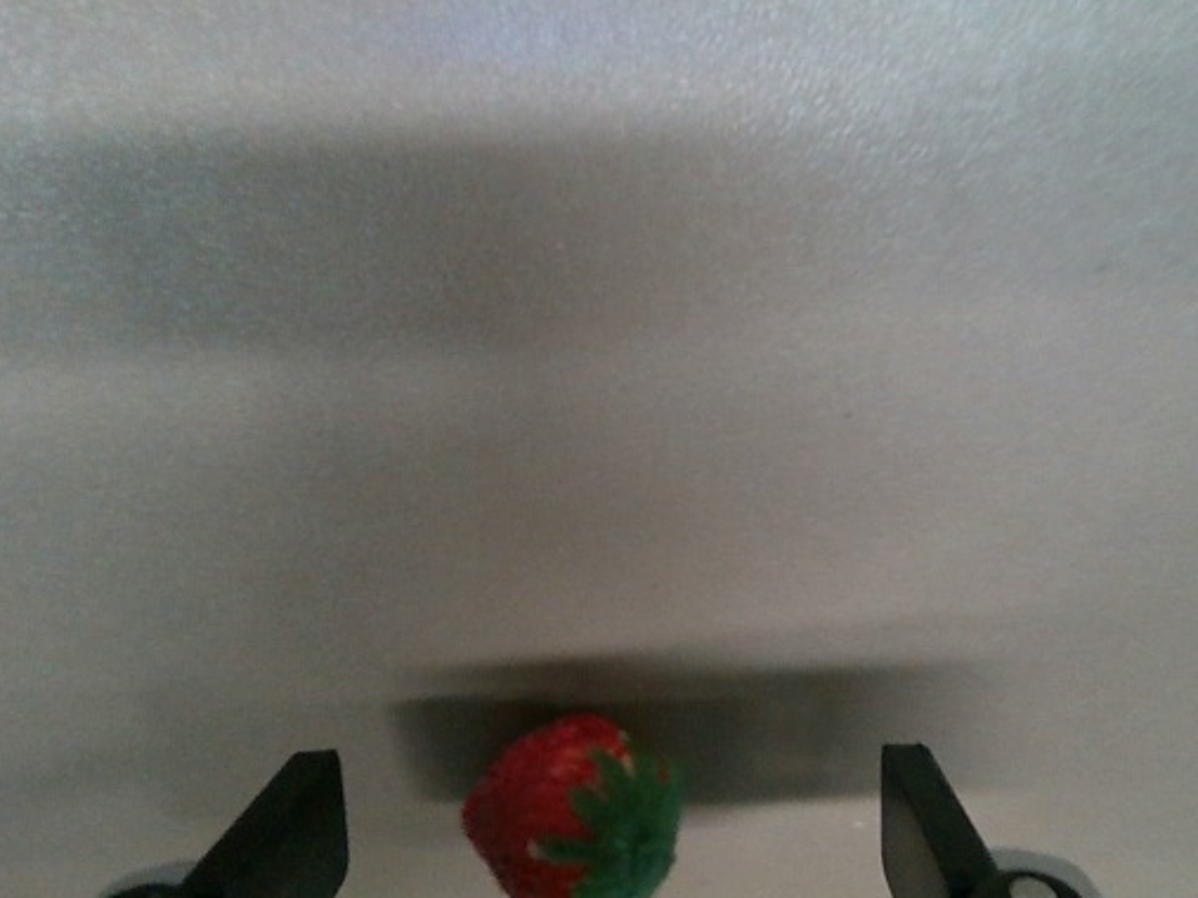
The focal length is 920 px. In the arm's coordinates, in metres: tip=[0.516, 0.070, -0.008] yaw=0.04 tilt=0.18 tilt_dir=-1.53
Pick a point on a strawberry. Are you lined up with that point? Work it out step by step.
Strawberry: pixel (570, 818)
Going straight down, the gripper lands at: (614, 764)
Offset right in the image ≈ -0.005 m
Offset up in the image ≈ 0.007 m (measured in the arm's xy plane; from this camera angle, the point appears below the landing spot)
Image right, in the arm's axes = (cos(yaw), sin(yaw)) = (cos(0.04), sin(0.04)) = (0.999, 0.040)
Image up, in the arm's axes = (-sin(yaw), cos(yaw)) = (-0.040, 0.999)
Move = offset right · image right + offset up · image up = -0.005 · (0.999, 0.040) + 0.007 · (-0.040, 0.999) = (-0.005, 0.007) m
Goal = tip + move = (0.516, 0.070) + (-0.005, 0.007) = (0.511, 0.077) m
Distance to move = √((-0.005)² + 0.007²) = 0.009 m
Lined up (within 0.02 m)? 0.009 < 0.02, so yes
